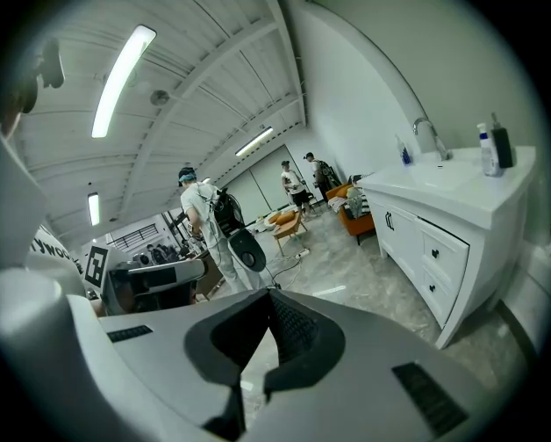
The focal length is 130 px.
Query: Can you tell me which is farther away, pixel [267, 101] or pixel [340, 135]?
Result: pixel [267, 101]
Query: Where in the image can you see a door?
Result: [395, 225]
Query: Guess how far pixel [311, 271] is from the lens. (Unit: m) Number only.
Result: 1.56
